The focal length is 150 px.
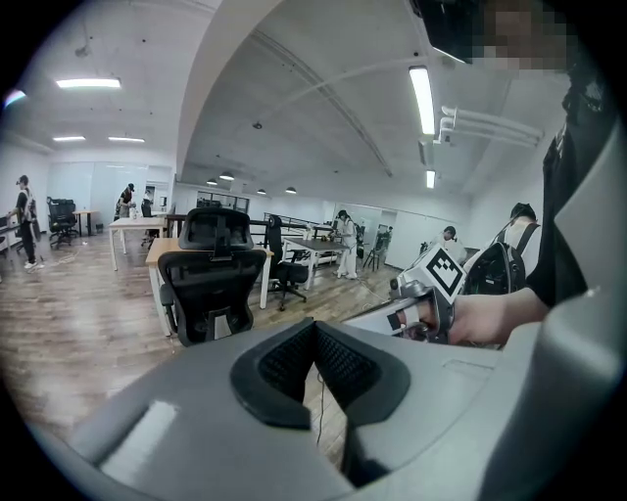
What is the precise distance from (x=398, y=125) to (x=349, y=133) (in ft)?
4.144

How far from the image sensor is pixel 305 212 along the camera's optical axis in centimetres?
617.0

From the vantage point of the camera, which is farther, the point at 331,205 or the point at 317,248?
the point at 331,205

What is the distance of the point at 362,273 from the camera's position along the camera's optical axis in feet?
13.515

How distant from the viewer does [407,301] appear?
170 millimetres

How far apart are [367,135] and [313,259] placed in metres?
3.181

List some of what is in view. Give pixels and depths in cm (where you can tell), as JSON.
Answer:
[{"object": "wood-plank floor", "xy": [69, 343]}, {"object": "thin dark cable", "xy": [321, 411]}, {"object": "wooden-topped bench", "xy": [159, 251]}, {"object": "far-off office chair", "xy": [211, 285], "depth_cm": 64.1}]

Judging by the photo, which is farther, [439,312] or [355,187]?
[355,187]

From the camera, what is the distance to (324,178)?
19.615 ft

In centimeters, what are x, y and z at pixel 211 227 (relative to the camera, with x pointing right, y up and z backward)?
(-45.5, 9.8, -57.8)

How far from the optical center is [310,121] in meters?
2.940

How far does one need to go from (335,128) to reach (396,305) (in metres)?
4.260

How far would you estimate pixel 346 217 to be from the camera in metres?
3.038

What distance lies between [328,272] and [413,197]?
13.874 feet

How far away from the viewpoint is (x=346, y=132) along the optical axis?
3.149 m

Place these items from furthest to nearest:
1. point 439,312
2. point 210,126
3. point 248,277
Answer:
point 210,126, point 248,277, point 439,312

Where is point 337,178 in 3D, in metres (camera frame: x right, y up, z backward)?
(1.003, 2.989, -5.828)

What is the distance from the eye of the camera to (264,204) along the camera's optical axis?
6692 millimetres
